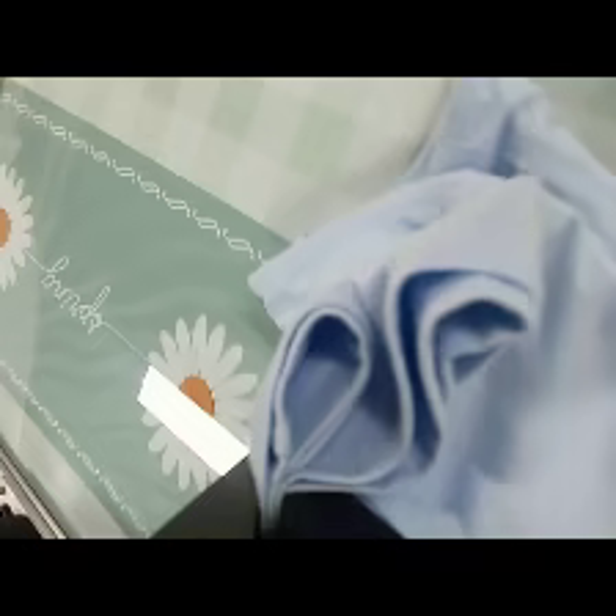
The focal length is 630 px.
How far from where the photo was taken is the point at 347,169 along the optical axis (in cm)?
36.9

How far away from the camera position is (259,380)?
1.372 ft

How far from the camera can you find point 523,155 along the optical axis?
0.30 meters

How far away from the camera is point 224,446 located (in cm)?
44.4

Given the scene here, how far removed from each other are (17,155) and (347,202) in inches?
16.37

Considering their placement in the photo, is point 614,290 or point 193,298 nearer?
point 614,290

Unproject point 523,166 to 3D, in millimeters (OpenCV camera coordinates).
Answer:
(120, -83, 297)

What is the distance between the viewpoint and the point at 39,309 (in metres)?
0.61

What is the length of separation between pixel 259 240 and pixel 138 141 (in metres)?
0.16

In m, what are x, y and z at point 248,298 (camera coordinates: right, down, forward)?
(-0.013, -0.030, 0.426)

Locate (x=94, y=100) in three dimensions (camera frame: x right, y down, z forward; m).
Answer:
(-0.149, -0.209, 0.545)

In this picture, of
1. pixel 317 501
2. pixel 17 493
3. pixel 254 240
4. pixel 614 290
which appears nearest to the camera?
pixel 317 501

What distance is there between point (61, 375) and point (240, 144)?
288 mm

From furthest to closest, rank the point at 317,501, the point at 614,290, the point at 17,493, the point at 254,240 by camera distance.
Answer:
1. the point at 17,493
2. the point at 254,240
3. the point at 614,290
4. the point at 317,501

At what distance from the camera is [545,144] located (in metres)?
0.29

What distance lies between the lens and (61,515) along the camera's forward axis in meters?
0.59

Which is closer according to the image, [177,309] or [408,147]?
[408,147]

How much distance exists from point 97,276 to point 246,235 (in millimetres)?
179

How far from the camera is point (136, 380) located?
512 millimetres

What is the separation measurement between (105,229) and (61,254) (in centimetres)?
7.3

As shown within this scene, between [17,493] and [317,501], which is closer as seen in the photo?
[317,501]

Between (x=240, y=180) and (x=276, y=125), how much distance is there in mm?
44

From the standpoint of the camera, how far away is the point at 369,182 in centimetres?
35.9
